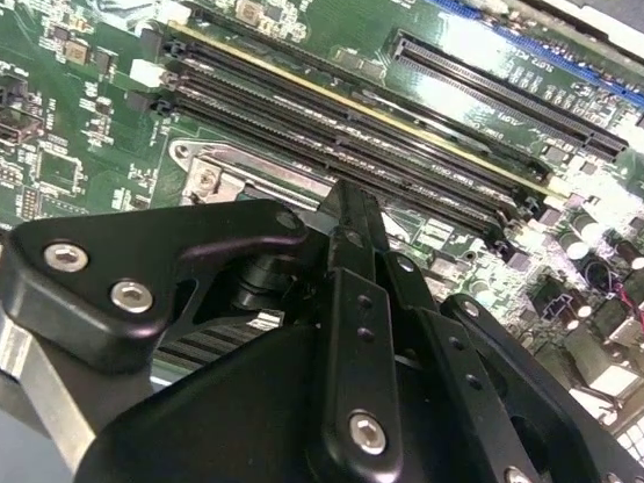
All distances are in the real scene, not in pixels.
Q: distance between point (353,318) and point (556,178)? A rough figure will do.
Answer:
The distance is about 4 in.
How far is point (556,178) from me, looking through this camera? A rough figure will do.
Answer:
Approximately 6 in.
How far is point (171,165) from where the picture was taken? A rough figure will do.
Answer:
Close to 7 in.
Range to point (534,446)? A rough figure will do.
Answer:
It's about 4 in away.
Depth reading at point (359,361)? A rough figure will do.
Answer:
I'd estimate 3 in.
